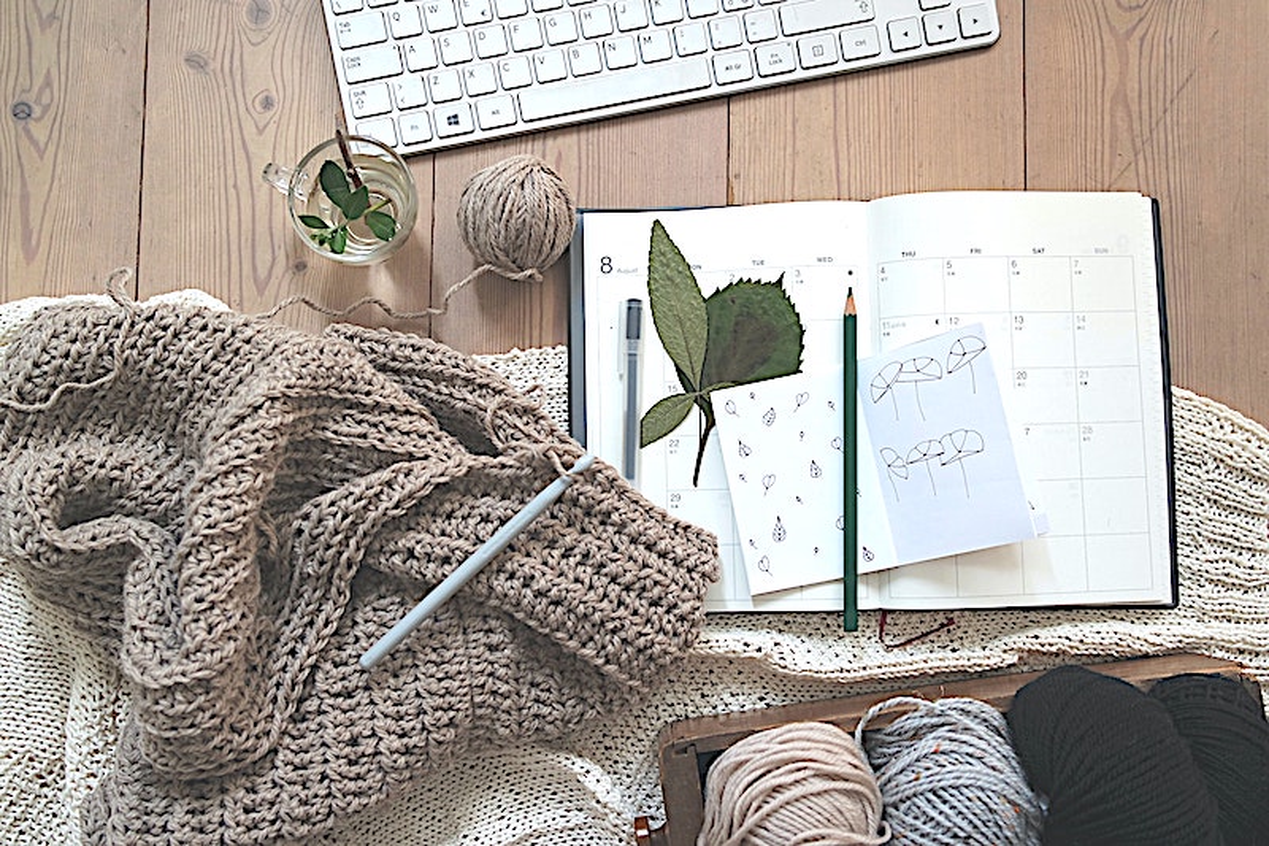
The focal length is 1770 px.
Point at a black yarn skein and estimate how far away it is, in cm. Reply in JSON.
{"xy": [1109, 764], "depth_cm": 83.0}
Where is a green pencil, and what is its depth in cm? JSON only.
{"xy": [849, 469], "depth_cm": 92.0}
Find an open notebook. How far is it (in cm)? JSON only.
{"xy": [908, 292], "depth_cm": 92.9}
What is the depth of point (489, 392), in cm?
91.0
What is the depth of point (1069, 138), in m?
0.961
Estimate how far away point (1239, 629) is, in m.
0.931
